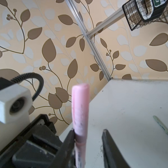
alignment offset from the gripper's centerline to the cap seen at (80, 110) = 6 millimetres left / 35 millimetres up
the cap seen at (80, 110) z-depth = 76 millimetres
